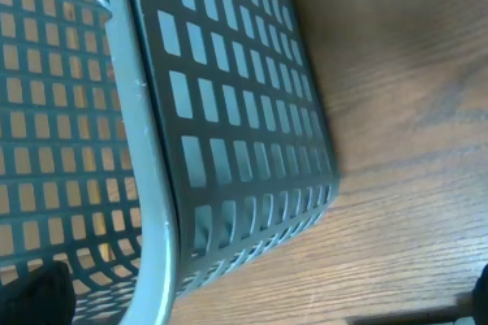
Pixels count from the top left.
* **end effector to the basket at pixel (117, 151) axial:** 12.1 in
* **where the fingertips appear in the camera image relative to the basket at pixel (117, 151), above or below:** Below
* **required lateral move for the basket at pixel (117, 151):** Left
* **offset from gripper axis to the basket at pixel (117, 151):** 6.1 in to the left, then 5.1 in down
